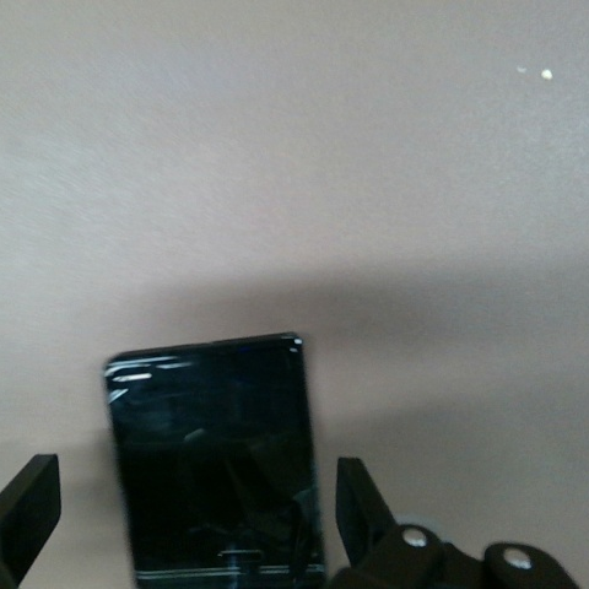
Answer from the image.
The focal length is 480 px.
How far is the small black squarish phone at 212,432 from the tool's pointing line, up or down, in the wrist camera image? (in cm)

1.0 cm up

How far past the fingertips, in the pointing direction, is the small black squarish phone at 212,432? (in cm)

0.9 cm

Give me the side offset to the small black squarish phone at 212,432, measured from the fingertips. (in cm)

0.3 cm to the right

